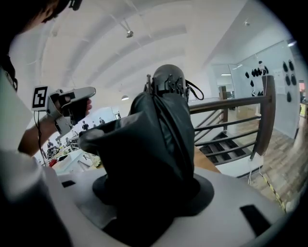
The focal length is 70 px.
In camera coordinates, the spot at pixel x=108, y=66 has a depth of 7.7 ft.
In camera coordinates, the spot at pixel x=93, y=83 has a depth of 9.6 ft.
In camera coordinates, the spot at pixel x=173, y=62 has a depth of 11.4 ft.
In camera coordinates, the spot at pixel x=219, y=120 has a depth of 5.5 ft.
